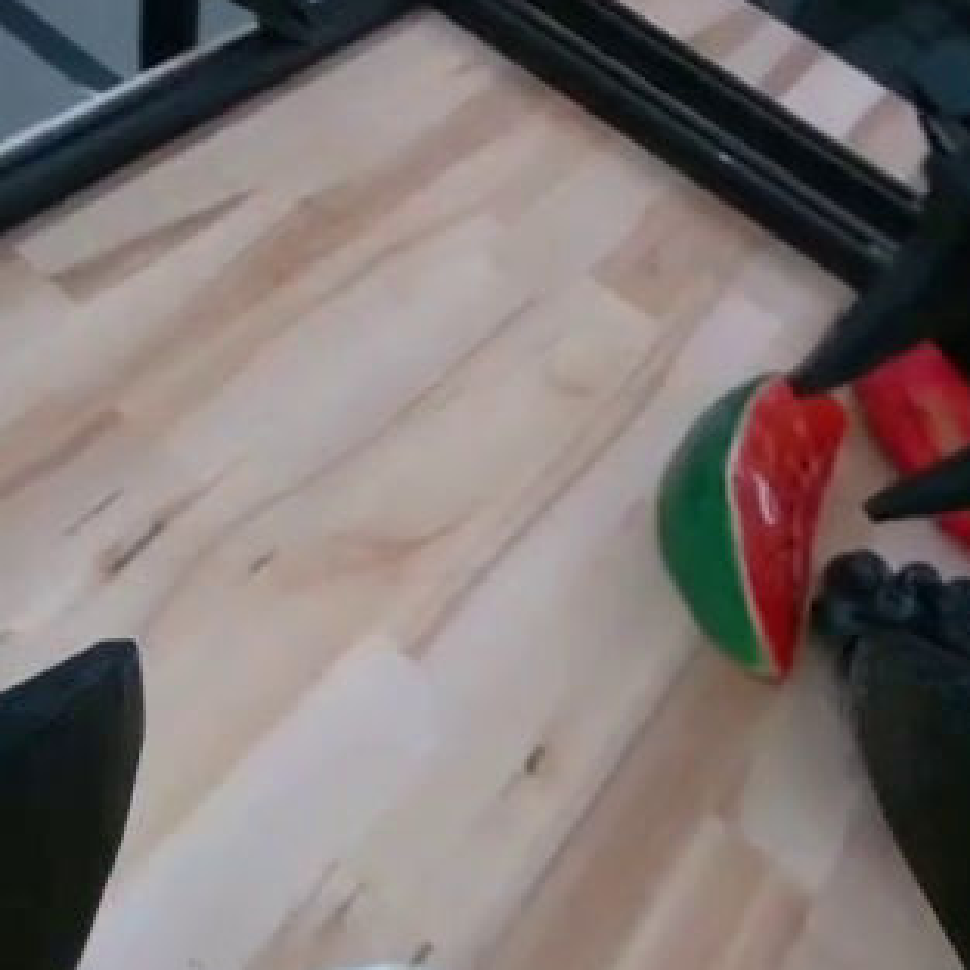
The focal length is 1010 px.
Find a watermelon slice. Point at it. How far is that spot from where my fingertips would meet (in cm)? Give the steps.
Where the fingertips would meet: at (499, 684), depth ≈ 11.0 cm
Watermelon slice: at (745, 485), depth ≈ 38.2 cm
Ahead = object depth − fingertip depth = 38.2 − 11.0 = 27.2 cm
Right of the fingertips ≈ 11.9 cm
Down from the fingertips ≈ -2.8 cm
Total distance = √(ahead² + right² + down²) = √(27.2² + 11.9² + (-2.8)²) = 29.8 cm
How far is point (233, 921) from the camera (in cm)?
30.0
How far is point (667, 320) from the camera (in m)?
0.476
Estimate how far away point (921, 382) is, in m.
0.447
